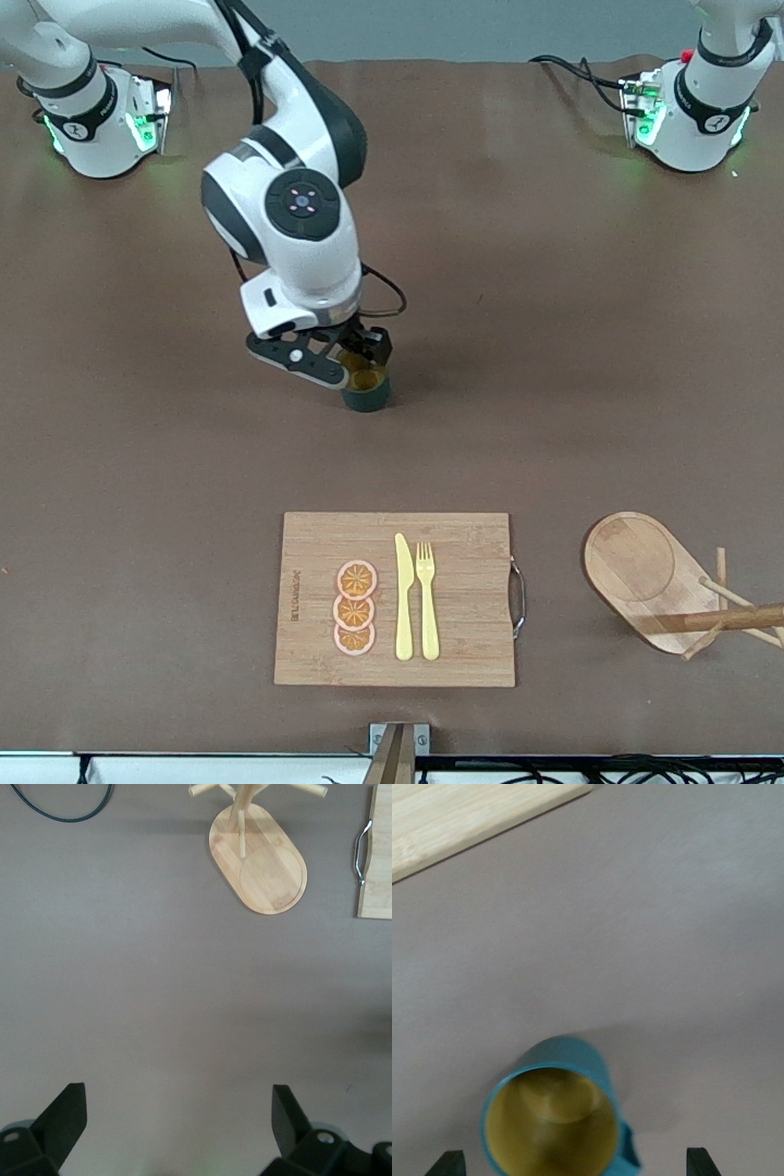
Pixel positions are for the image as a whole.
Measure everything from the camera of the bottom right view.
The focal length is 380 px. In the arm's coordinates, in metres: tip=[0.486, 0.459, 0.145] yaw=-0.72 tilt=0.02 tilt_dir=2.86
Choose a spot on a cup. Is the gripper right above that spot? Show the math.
Cup: at (555, 1119)
Going straight down, the gripper lands at: (589, 1069)
Offset right in the picture ~ -0.029 m
Offset up in the picture ~ -0.040 m
Picture right, in the arm's axes = (cos(yaw), sin(yaw)) = (cos(-0.72), sin(-0.72)) = (0.752, -0.659)
Picture up, in the arm's axes = (-sin(yaw), cos(yaw)) = (0.659, 0.752)
Move = offset right * picture right + offset up * picture up = -0.029 * (0.752, -0.659) + (-0.040) * (0.659, 0.752) = (-0.048, -0.011) m
New position = tip + move = (0.486, 0.459) + (-0.048, -0.011) = (0.438, 0.448) m
Distance to move = sqrt((-0.048)**2 + (-0.011)**2) = 0.049 m
Lined up (within 0.02 m)? 0.049 >= 0.02, so no
